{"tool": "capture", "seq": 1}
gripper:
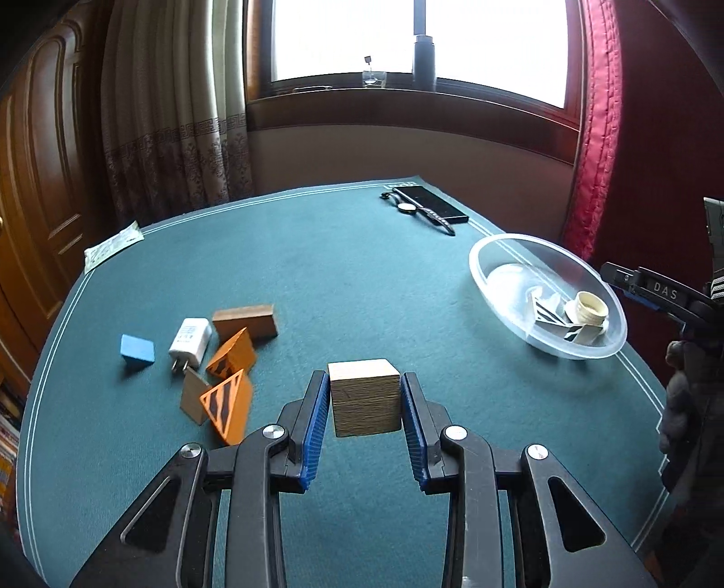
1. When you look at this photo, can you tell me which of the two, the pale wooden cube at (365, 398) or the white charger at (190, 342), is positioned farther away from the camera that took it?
The white charger is more distant.
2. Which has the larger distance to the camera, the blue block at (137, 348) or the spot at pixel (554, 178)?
That would be the spot at pixel (554, 178).
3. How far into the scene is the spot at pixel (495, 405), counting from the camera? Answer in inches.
7.9 inches from the camera.
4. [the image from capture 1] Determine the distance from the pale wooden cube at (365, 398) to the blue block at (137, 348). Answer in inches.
I get 9.7 inches.
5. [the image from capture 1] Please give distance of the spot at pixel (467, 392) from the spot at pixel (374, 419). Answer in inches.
My estimate is 5.3 inches.
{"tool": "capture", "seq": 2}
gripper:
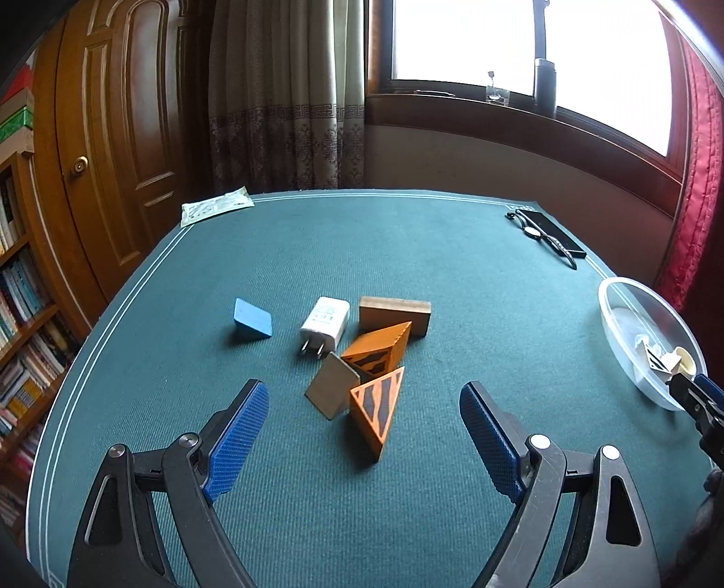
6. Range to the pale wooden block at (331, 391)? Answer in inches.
I'd say 7.2 inches.
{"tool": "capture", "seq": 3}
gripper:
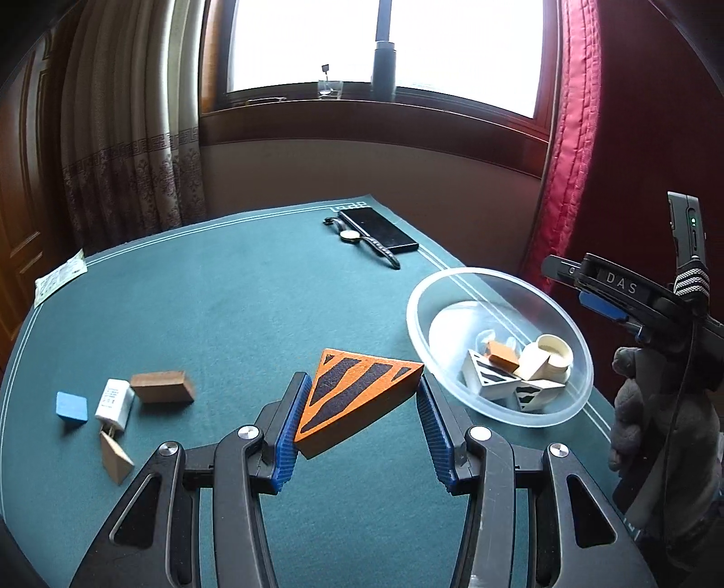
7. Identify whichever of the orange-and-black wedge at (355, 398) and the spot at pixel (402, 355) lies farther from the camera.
The spot at pixel (402, 355) is further.
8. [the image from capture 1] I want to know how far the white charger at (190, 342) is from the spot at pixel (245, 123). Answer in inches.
approx 32.8 inches
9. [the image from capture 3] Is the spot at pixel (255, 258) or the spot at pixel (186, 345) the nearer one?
The closer one is the spot at pixel (186, 345).
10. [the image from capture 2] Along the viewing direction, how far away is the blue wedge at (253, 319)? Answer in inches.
Looks like 9.0 inches.
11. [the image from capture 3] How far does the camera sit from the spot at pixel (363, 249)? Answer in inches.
It's about 16.6 inches away.
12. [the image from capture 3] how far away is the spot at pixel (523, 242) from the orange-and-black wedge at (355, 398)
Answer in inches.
Around 32.2 inches, point to point.
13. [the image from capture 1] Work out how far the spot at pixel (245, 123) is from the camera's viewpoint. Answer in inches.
27.8 inches from the camera.
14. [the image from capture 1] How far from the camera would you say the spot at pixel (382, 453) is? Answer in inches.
The camera is 6.9 inches from the spot at pixel (382, 453).
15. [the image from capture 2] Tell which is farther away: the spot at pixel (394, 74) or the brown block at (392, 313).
I'd go with the spot at pixel (394, 74).
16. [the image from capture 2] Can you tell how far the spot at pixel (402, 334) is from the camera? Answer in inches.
It's roughly 7.3 inches from the lens.
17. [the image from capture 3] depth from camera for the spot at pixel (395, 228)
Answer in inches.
Depth: 18.5 inches.
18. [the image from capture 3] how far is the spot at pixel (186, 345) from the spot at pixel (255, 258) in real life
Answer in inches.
6.9 inches
